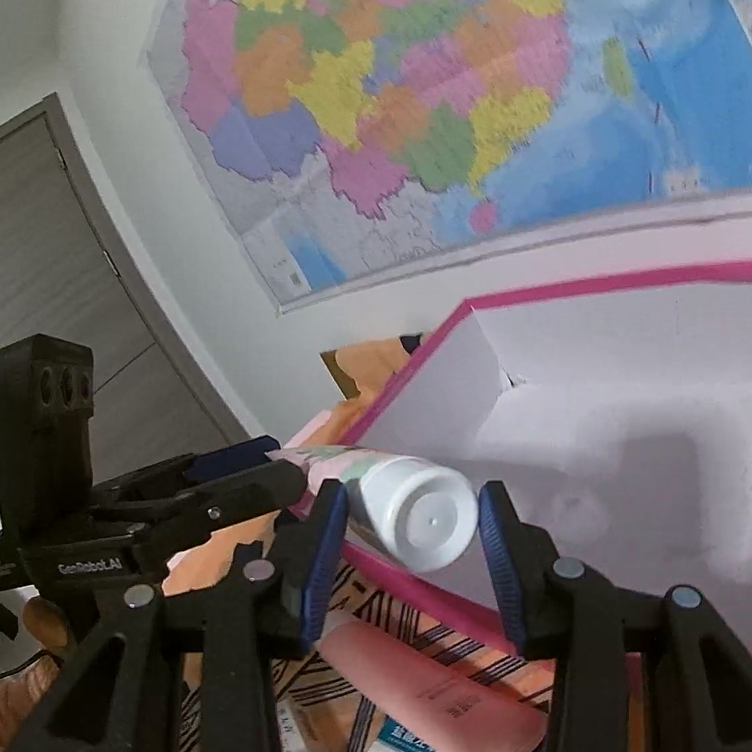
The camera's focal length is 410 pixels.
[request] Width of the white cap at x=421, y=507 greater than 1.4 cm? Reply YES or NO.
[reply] YES
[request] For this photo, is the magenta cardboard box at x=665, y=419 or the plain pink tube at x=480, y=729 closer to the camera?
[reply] The plain pink tube is closer to the camera.
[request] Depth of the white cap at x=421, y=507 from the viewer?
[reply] About 11.3 cm from the camera.
